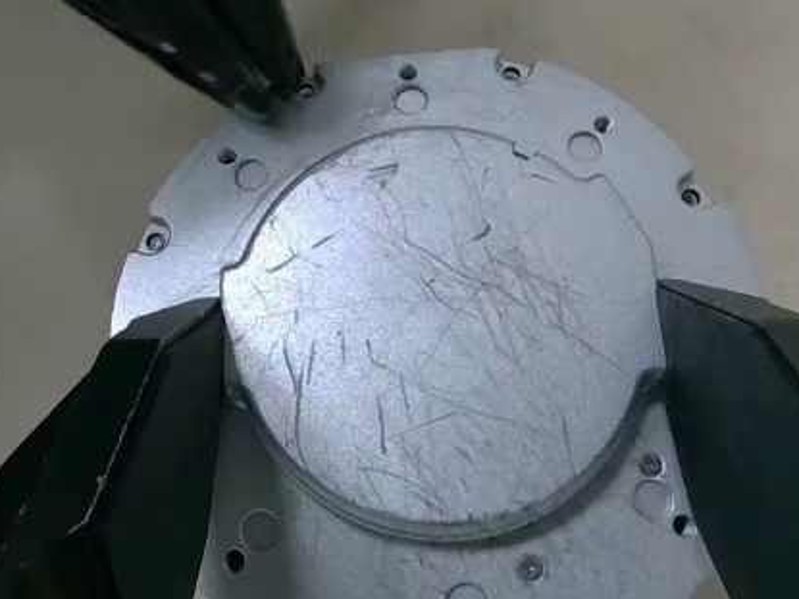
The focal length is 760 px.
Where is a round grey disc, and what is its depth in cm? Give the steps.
Location: (432, 251)
Opposite edges: (222, 444), (752, 261)
Apparent size = sqrt((752 - 222)^2 + (444 - 261)^2) = 561 px
True size: about 7.3 cm
Depth = focal length * true size / apparent size = 760 * 7.3 / 561 = 9.9 cm
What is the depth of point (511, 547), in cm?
8.9
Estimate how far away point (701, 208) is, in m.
0.103
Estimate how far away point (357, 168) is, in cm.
10.5
